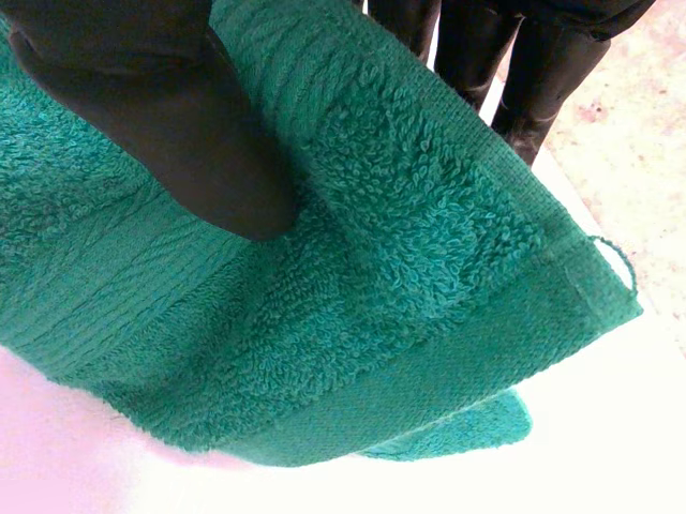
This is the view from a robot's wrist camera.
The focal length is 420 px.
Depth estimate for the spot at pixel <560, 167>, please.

591 millimeters

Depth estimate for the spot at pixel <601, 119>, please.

545 millimeters

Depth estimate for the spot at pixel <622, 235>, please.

564 millimeters

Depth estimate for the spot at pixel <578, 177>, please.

581 millimeters

